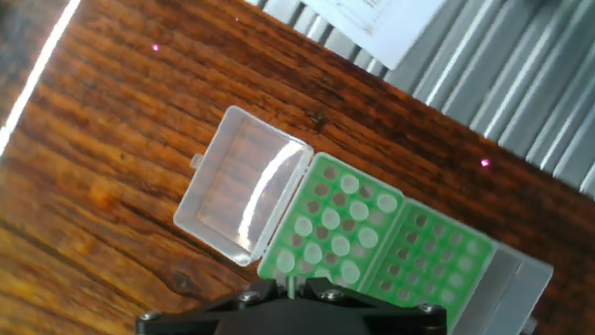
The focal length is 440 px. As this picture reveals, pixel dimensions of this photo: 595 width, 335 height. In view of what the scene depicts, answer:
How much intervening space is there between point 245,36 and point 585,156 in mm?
422

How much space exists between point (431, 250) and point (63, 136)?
40.7cm

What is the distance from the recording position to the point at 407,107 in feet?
1.646

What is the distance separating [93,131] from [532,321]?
56.3 centimetres

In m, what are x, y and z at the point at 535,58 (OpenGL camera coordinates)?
(0.274, 0.125, -0.503)

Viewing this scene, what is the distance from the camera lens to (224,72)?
0.490 metres

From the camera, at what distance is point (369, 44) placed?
1.614 ft

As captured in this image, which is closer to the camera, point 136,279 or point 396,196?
point 396,196

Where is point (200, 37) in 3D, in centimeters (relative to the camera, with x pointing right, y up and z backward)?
(-10.7, 14.4, -48.5)

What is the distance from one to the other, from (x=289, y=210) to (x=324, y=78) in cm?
18.5

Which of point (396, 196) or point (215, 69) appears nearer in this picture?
point (396, 196)

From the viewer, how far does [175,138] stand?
1.628 feet

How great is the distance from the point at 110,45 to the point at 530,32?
1.550 feet

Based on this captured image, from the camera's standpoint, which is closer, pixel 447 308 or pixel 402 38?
pixel 447 308

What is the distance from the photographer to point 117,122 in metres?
0.492

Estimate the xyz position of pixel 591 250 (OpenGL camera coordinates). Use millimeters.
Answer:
(354, -99, -526)

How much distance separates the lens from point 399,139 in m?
0.505

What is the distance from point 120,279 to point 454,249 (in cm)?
37.0

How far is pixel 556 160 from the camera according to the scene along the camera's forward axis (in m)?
0.517

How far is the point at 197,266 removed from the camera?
514mm

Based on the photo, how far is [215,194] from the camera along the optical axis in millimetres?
464
